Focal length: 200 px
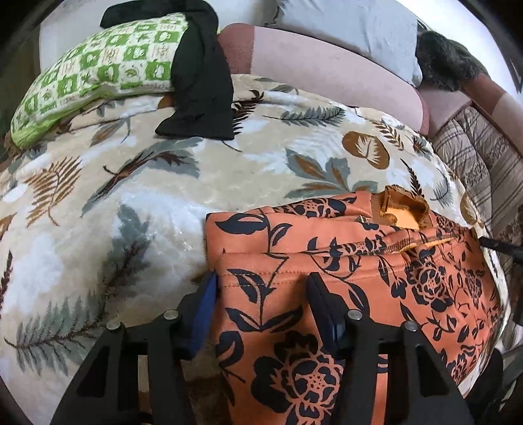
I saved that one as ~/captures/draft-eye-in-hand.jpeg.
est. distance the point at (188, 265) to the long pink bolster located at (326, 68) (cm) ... 56
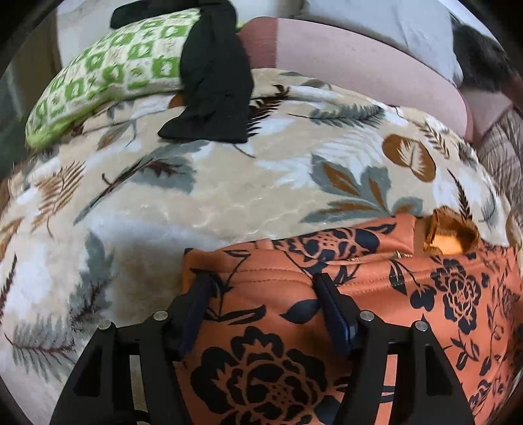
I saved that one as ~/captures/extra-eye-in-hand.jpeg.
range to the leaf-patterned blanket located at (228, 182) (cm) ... 19
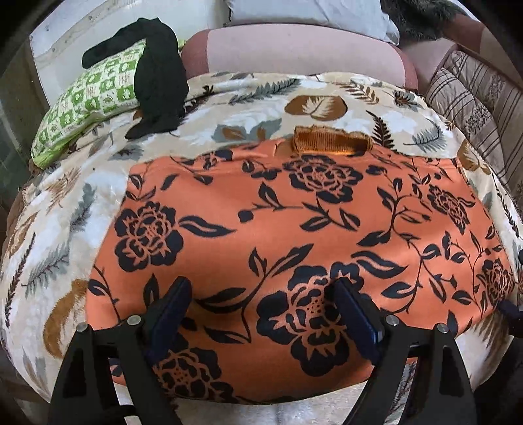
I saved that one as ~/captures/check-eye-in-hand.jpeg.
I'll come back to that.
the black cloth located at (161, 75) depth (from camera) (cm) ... 32
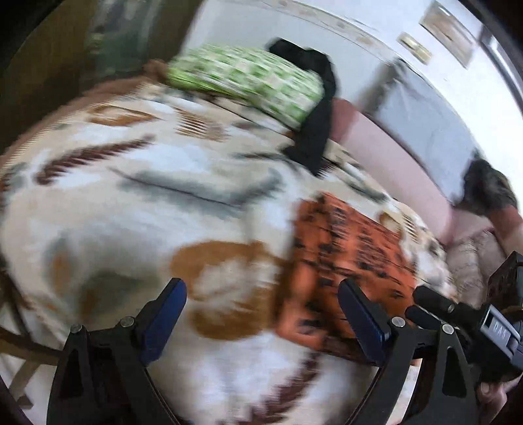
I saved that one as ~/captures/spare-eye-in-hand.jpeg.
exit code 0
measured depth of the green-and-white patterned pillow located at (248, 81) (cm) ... 43
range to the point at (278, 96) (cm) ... 45
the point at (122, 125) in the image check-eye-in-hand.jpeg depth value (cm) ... 34
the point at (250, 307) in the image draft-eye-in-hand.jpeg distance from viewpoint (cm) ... 11
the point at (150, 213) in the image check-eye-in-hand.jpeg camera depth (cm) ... 17
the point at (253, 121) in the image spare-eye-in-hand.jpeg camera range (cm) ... 49
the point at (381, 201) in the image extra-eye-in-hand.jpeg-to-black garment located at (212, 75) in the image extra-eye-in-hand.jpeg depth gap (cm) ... 4
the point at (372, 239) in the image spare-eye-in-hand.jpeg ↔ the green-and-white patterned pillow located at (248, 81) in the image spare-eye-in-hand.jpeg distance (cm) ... 47
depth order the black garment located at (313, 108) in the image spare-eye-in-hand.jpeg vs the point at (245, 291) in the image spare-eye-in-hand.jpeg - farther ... black garment located at (313, 108) in the image spare-eye-in-hand.jpeg
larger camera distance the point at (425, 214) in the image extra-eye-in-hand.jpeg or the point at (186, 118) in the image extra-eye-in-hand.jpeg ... point at (186, 118) in the image extra-eye-in-hand.jpeg
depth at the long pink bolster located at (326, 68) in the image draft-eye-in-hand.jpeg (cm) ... 39
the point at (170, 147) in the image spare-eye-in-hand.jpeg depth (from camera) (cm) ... 29
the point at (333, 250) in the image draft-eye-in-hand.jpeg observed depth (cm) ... 14
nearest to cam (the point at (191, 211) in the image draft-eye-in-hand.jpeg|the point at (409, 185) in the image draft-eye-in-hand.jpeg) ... point at (191, 211) in the image draft-eye-in-hand.jpeg
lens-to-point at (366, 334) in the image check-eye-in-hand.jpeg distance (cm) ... 7
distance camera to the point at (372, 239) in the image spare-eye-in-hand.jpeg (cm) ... 28
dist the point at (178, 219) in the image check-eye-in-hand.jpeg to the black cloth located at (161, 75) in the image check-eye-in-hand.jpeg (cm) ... 40
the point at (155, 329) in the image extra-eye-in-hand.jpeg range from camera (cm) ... 6
